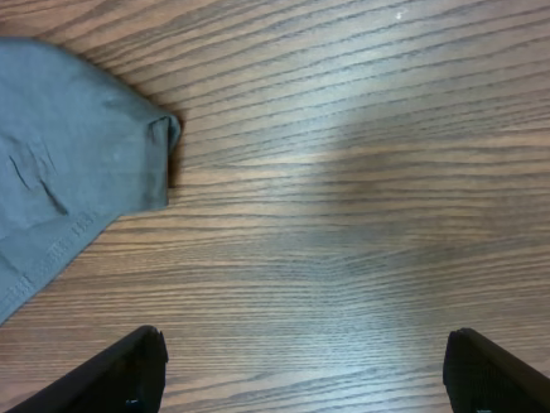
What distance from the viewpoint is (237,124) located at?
0.281 metres

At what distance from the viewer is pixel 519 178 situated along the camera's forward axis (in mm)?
251

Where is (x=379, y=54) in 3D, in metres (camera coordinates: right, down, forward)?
(0.066, -0.096, 0.252)

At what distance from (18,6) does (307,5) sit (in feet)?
0.665

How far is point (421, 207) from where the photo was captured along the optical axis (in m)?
0.268

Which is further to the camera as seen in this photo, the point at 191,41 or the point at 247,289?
the point at 247,289

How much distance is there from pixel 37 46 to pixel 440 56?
27.2 cm

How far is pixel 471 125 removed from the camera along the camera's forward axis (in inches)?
9.85

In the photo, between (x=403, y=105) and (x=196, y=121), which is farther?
(x=196, y=121)

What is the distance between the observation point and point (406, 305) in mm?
285

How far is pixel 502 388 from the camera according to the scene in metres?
0.067

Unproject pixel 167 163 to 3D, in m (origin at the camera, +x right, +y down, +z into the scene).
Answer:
(-0.072, -0.029, 0.284)

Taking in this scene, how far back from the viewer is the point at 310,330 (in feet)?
0.998

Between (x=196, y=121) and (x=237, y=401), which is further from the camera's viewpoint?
(x=237, y=401)

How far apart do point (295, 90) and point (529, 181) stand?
0.162 m

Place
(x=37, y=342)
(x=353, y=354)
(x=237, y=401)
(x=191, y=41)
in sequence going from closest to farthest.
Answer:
(x=191, y=41) < (x=353, y=354) < (x=237, y=401) < (x=37, y=342)

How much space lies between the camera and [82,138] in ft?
0.986

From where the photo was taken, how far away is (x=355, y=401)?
1.018 ft

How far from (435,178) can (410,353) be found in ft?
0.422

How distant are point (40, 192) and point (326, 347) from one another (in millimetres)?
245

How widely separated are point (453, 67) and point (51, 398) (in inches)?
10.18

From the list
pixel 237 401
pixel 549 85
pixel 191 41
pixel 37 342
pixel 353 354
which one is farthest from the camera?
pixel 37 342

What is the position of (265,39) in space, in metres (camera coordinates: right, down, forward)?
(-0.006, -0.108, 0.264)
